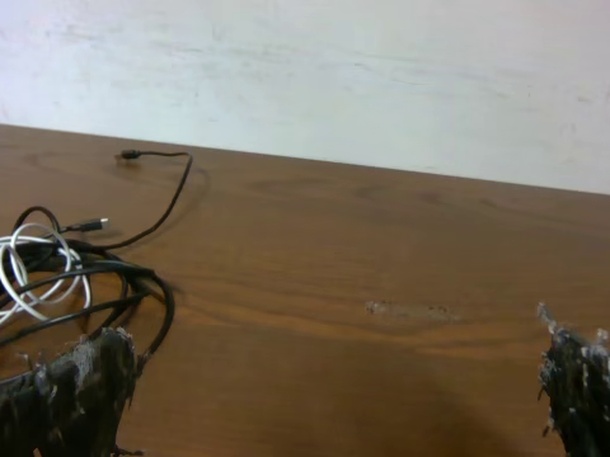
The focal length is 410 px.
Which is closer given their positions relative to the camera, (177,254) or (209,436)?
(209,436)

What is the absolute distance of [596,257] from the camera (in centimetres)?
43.3

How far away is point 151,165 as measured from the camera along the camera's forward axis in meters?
0.57

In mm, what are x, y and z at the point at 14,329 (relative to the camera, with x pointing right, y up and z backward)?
(-215, -75, -318)

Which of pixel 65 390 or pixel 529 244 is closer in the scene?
pixel 65 390

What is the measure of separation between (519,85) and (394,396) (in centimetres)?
44.7

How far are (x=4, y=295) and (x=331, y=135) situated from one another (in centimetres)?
42.3

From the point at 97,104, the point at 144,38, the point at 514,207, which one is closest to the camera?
the point at 514,207

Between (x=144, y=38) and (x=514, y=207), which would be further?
(x=144, y=38)

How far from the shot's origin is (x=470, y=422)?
0.26m

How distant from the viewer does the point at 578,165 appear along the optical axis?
22.20 inches

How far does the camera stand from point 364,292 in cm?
36.9

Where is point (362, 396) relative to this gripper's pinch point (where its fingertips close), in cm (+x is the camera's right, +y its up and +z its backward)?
(3.4, -8.0, -18.4)

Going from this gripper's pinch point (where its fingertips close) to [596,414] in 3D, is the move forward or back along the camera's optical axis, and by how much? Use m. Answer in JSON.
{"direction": "back", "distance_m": 0.019}

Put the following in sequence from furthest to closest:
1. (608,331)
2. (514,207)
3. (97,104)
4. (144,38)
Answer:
1. (97,104)
2. (144,38)
3. (514,207)
4. (608,331)

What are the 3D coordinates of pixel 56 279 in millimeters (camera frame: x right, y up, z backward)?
(-200, -42, -345)

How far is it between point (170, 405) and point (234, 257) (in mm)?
162

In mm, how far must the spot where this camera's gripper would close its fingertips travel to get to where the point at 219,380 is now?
214

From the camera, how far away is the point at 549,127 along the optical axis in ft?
1.78

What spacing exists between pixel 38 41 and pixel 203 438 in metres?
0.60

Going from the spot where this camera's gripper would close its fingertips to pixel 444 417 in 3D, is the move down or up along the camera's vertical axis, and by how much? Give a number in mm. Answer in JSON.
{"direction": "down", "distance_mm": 90}

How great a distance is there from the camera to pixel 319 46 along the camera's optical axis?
1.764ft

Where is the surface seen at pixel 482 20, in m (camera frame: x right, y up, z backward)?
(0.219, 0.256, -0.491)

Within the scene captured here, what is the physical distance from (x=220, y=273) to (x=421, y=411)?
0.21 m

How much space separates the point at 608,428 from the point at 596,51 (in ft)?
1.88

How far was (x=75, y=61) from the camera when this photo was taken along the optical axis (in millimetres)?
600

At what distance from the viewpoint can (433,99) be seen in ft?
1.80
